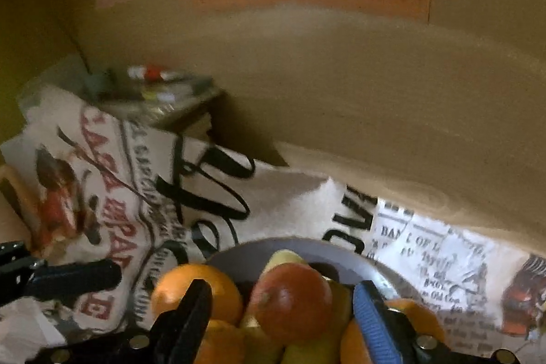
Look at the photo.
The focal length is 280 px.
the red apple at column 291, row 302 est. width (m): 0.047
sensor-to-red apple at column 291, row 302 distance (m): 0.150
